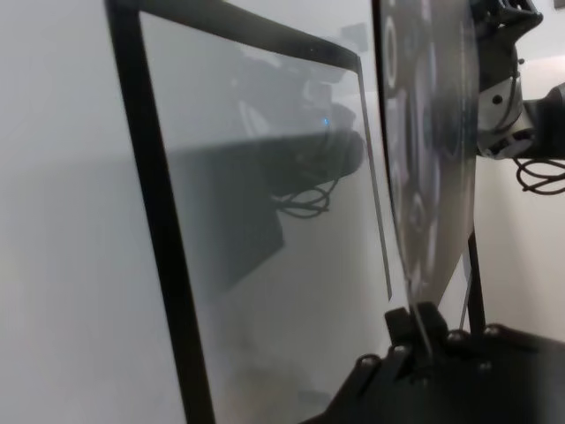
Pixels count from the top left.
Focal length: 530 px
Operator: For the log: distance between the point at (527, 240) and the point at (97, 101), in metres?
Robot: 1.279m
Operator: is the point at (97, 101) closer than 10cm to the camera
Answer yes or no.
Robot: No
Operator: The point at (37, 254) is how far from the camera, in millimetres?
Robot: 161mm
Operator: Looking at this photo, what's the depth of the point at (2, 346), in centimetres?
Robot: 14.8cm
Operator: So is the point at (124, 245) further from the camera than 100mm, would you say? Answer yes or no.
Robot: Yes
